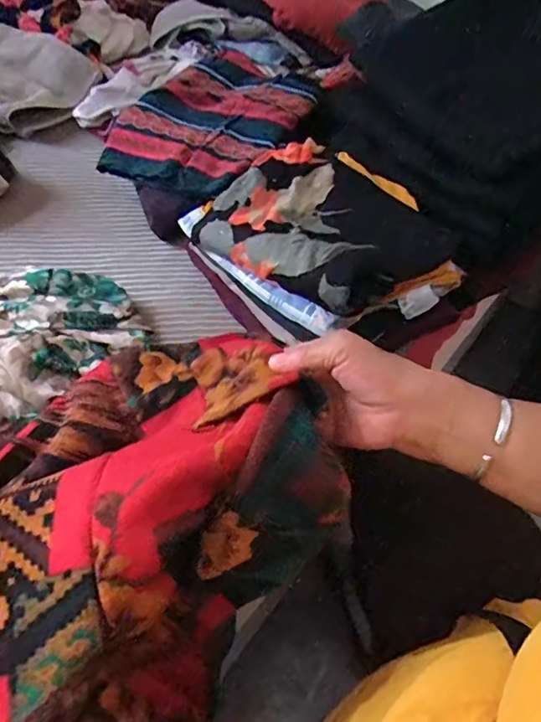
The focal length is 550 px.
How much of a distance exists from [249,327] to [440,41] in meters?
0.498

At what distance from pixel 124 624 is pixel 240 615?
0.413 ft

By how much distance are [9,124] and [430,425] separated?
0.717 m

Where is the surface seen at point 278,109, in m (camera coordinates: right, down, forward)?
(0.010, -0.323, 0.705)

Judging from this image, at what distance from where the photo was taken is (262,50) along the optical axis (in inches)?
34.72

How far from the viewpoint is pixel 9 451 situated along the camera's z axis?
0.427m

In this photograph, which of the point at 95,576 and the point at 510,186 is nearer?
the point at 95,576

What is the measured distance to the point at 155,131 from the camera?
0.684m

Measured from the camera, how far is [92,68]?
2.702 ft

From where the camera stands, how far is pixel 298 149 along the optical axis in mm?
595

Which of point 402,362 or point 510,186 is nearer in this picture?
point 402,362

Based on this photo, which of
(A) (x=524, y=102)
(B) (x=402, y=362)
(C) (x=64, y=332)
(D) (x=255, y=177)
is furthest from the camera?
(A) (x=524, y=102)

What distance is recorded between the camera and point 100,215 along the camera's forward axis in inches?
27.90

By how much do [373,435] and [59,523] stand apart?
0.219m

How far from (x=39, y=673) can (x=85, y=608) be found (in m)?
0.042

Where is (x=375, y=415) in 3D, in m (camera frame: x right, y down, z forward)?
(0.074, 0.038, 0.387)

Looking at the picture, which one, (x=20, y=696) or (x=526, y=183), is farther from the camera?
(x=526, y=183)

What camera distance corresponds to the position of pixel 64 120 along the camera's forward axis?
80.6 centimetres

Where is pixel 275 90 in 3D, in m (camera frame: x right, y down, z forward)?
(0.007, -0.357, 0.723)

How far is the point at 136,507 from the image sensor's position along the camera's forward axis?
33.1 centimetres

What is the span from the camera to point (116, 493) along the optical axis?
342 mm

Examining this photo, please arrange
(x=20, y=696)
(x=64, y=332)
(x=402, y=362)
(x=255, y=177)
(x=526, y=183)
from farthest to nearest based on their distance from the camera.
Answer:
(x=526, y=183), (x=255, y=177), (x=64, y=332), (x=402, y=362), (x=20, y=696)

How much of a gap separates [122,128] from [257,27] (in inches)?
13.04
